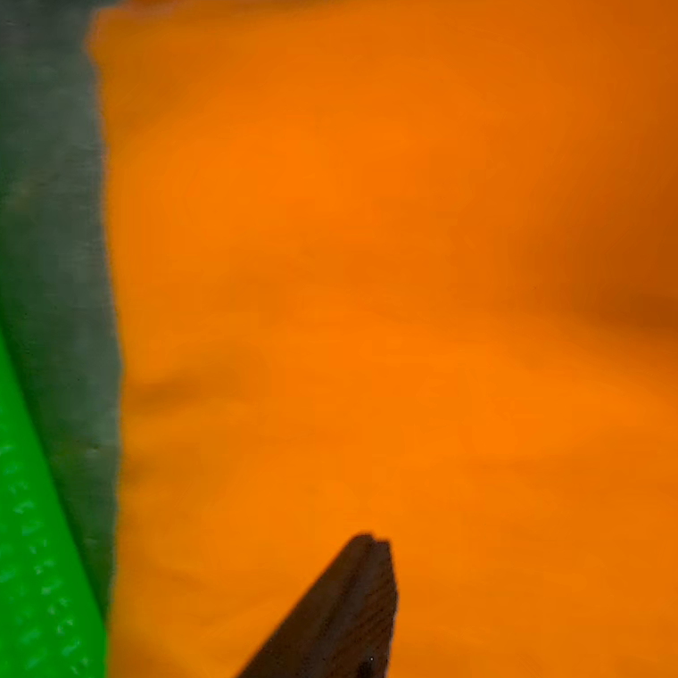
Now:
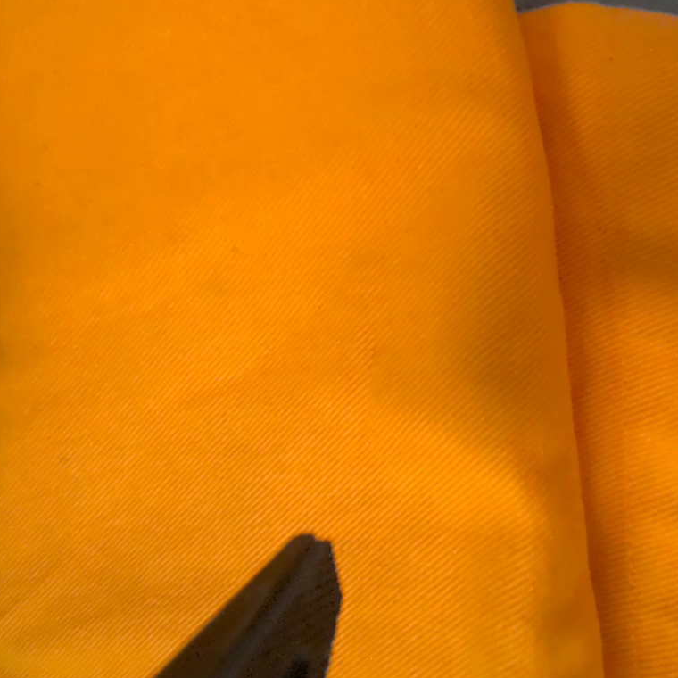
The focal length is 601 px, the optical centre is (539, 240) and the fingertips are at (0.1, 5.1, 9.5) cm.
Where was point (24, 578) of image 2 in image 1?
[237, 594]
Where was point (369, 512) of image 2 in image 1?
[669, 642]
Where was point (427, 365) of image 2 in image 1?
out of view
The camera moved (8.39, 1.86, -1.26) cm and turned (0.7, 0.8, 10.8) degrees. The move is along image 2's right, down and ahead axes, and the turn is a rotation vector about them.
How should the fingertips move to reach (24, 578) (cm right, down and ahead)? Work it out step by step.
Same point in image 1: (237, 594)
Lens distortion: small
Without the rotation = (237, 594) rotated by (-0.7, -0.8, -10.8) degrees = (298, 658)
Parallax in x = 298 - 24 = 274 px
Pixels from centre = 298 - 539 = -241 px
Depth = (focal length * move right - pixels from centre * move ahead) / parallax = (601 * 8.39 - (-241) * (-1.26)) / 274 = (5042.39 - 303.66) / 274 = 4738.73 / 274 = 17.3 cm
Right of the camera: about -14.9 cm
Down from the camera: about 9.1 cm
Offset = (right, down, depth) - fingertips = (-14.9, 9.1, 17.3) - (0.1, 5.1, 9.5) = (-15.0, 4.0, 7.8) cm
Is that point where the fingertips would close? no
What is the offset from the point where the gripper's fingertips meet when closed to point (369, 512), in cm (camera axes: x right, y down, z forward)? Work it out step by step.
Same point in image 1: (669, 642)
Lens distortion: small
Without the rotation = (669, 642) rotated by (-0.7, -0.8, -10.8) degrees = (735, 620)
Parallax in x = 735 - 369 = 366 px
Pixels from centre = 735 - 539 = 196 px
Depth = (focal length * move right - pixels from centre * move ahead) / parallax = (601 * 8.39 - 196 * (-1.26)) / 366 = (5042.39 - (-246.96)) / 366 = 5289.35 / 366 = 14.5 cm
Right of the camera: about -4.1 cm
Down from the camera: about 6.1 cm
Offset = (right, down, depth) - fingertips = (-4.1, 6.1, 14.5) - (0.1, 5.1, 9.5) = (-4.2, 1.0, 5.0) cm
Is that point where the fingertips would close? no
